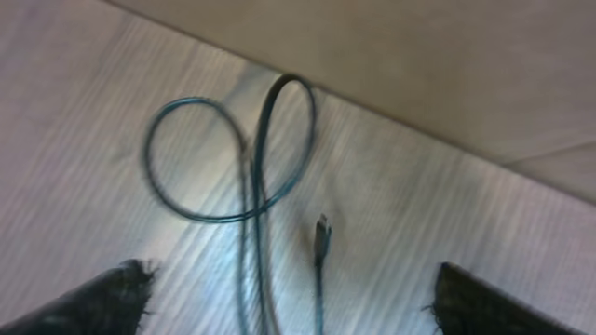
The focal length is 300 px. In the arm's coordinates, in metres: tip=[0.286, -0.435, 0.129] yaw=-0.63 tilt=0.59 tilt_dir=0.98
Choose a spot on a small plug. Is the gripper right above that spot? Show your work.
Small plug: pixel (323, 227)
Where the gripper would land: (300, 241)
Offset right in the image ≈ 0.017 m
Offset up in the image ≈ 0.010 m
Image right, in the arm's axes = (cos(yaw), sin(yaw)) = (cos(-0.63), sin(-0.63)) = (0.808, -0.589)
Image up, in the arm's axes = (-sin(yaw), cos(yaw)) = (0.589, 0.808)
Move = offset right * image right + offset up * image up = 0.017 * (0.808, -0.589) + 0.010 * (0.589, 0.808) = (0.020, -0.002) m
Target = tip + move = (0.286, -0.435) + (0.020, -0.002) = (0.306, -0.437) m
Length of the move = sqrt(0.020^2 + (-0.002)^2) = 0.02010 m
Lined up (within 0.02 m)? 0.02010 >= 0.02, so no
